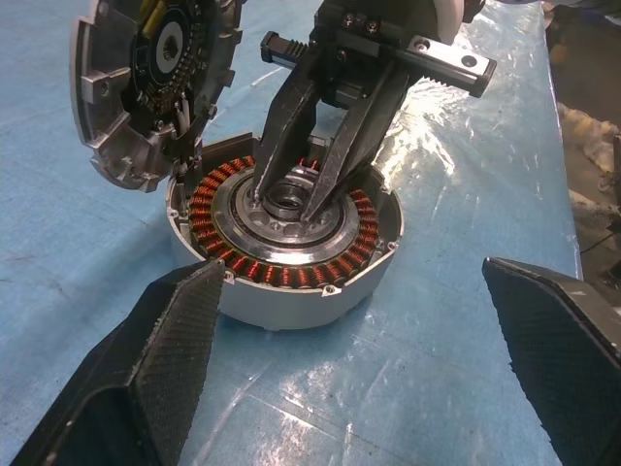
Tell me the distance from the viewpoint to pixel (139,422). (in cm)
5.9 centimeters
Tell me the distance from the viewpoint to pixel (455,378). (in cm)
13.5 centimeters
Tell me the distance from the viewpoint to pixel (38,270). (in cm)
14.0 centimeters
Tell me the distance from the viewpoint to pixel (535,301). (in cm)
7.9 centimeters
Tell me the distance from the viewpoint to pixel (351,157). (in cm)
14.2 centimeters
